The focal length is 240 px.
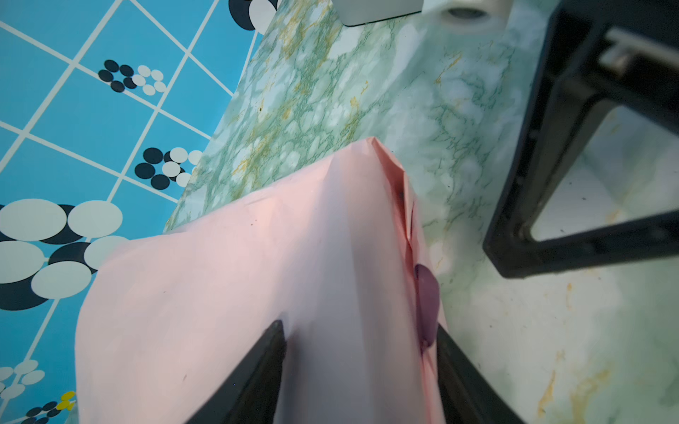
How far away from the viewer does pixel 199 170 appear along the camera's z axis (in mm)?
374

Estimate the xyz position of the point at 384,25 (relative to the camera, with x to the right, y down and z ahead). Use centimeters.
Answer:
(3.0, -16.0, 23.6)

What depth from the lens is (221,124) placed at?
38.2 centimetres

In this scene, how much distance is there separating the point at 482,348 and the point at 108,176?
0.498 meters

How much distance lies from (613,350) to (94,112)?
541 millimetres

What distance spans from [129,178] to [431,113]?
451 mm

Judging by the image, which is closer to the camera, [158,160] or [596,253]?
[596,253]

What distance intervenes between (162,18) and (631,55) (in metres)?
0.497

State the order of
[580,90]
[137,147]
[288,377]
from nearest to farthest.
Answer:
[580,90] < [288,377] < [137,147]

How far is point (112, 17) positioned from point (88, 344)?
38.5cm

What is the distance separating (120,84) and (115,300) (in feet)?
1.111

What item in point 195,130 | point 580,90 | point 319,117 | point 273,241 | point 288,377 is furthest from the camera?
point 195,130

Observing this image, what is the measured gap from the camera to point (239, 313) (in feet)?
0.359

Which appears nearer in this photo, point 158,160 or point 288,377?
point 288,377

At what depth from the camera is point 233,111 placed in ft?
1.226

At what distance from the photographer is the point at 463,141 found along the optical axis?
157 mm

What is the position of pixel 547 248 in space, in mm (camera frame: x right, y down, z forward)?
(60, 15, 73)

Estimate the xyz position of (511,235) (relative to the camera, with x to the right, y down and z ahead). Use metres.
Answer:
(0.056, 0.013, 0.084)

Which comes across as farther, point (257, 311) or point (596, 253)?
point (257, 311)

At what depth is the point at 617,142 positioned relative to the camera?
0.114 m

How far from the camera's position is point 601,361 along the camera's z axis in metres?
0.096

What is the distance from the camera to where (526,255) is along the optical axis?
0.080 meters

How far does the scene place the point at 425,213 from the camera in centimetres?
15.5
